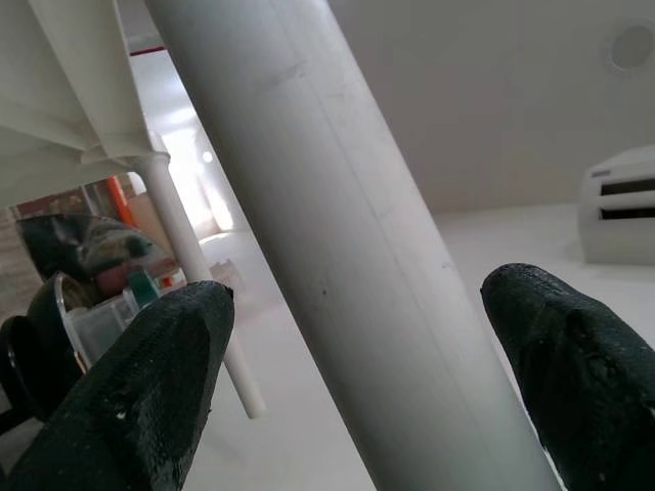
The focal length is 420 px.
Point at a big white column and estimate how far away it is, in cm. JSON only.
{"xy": [351, 242], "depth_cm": 7.0}
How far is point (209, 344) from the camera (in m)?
0.09
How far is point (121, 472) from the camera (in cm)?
6.0
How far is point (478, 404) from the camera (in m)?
0.07
